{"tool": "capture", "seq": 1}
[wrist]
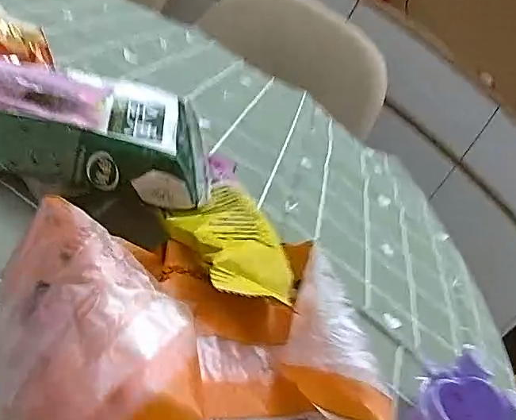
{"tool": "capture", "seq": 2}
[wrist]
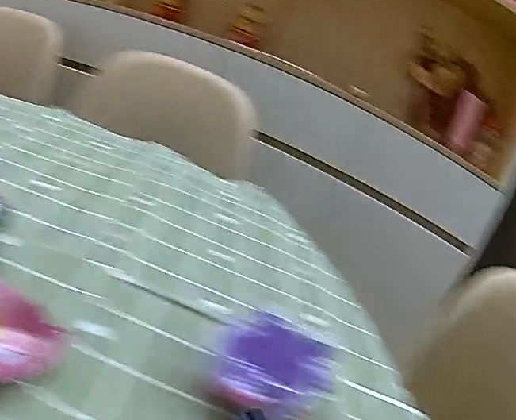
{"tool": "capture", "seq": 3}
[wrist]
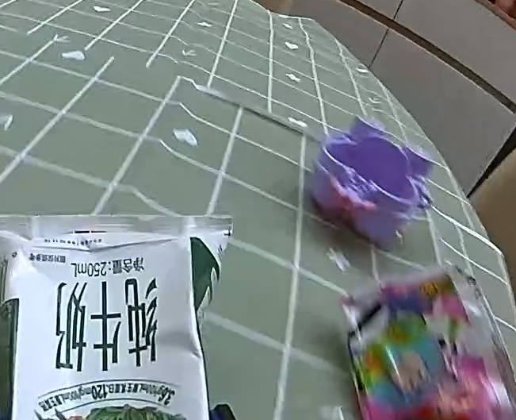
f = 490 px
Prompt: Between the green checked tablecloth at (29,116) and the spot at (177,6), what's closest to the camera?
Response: the green checked tablecloth at (29,116)

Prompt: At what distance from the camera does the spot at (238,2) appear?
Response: around 62.0cm

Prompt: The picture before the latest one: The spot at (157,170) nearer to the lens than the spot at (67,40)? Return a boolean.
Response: true

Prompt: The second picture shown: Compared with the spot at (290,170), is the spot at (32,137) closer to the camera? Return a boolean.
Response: true

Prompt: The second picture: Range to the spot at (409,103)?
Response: around 149.1cm

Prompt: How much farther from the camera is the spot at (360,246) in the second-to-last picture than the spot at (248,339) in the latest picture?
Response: 114.9cm

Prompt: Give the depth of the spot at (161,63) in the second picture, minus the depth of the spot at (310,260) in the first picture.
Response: 84.2cm

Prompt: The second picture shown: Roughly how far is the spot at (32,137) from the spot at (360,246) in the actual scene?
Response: around 97.9cm

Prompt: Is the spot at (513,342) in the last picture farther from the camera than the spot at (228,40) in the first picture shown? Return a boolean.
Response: false

